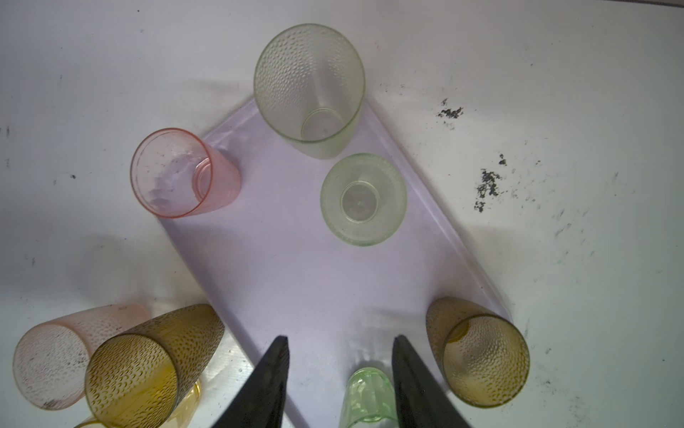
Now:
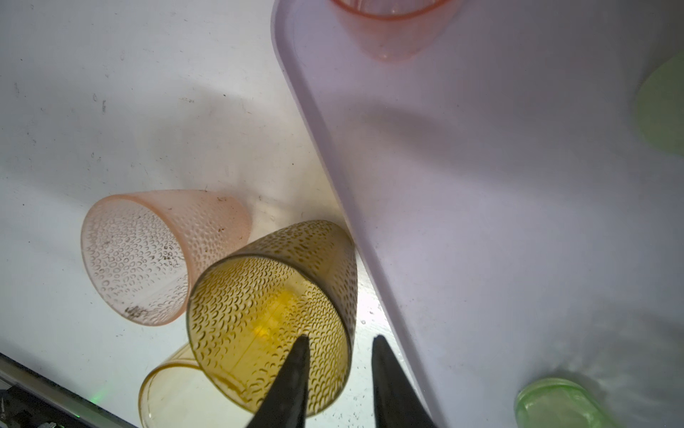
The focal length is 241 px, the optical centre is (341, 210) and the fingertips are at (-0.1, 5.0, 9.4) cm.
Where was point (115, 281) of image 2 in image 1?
[36, 386]
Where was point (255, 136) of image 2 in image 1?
[148, 260]
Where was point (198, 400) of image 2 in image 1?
out of view
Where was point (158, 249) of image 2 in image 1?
[73, 356]
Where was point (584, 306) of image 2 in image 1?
[357, 316]
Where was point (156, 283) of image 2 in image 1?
[70, 381]
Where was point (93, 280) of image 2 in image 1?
[20, 388]
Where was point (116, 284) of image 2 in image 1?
[37, 388]
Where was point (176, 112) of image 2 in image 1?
[90, 255]
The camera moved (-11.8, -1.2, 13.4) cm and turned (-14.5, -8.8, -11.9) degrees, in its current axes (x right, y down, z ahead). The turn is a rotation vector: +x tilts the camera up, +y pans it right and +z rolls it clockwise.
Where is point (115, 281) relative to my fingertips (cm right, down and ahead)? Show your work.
Match in image 1: (36, 386)
Lens distortion: small, but non-square pixels can throw off triangulation
Depth by eye: about 15.2 cm
Right of the camera: about -14.3 cm
Down from the camera: about 4.3 cm
Offset = (right, down, depth) - fingertips = (-14.3, 4.3, 15.2) - (-0.1, 5.0, 9.4) = (-14.2, -0.7, 5.8) cm
Between the fingers? no
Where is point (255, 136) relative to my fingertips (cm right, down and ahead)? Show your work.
Match in image 1: (148, 260)
Lens distortion: small
Without the rotation = (148, 260) rotated by (14.5, 8.8, 11.9) degrees = (203, 164)
Disparity in x = 203 - 255 = -52 px
Pixels from centre = 203 - 341 = -138 px
Depth = (focal length * move right - pixels from centre * move ahead) / disparity = (241 * (-11.8) - (-138) * 13.4) / (-52) = (-2843.8 - (-1849.2)) / (-52) = -994.6 / (-52) = 19.1 cm
Right of the camera: about -6.7 cm
Down from the camera: about -5.4 cm
Offset = (right, down, depth) - fingertips = (-6.7, -5.4, 19.1) - (-0.1, 5.0, 9.4) = (-6.6, -10.4, 9.7) cm
Between the fingers? no
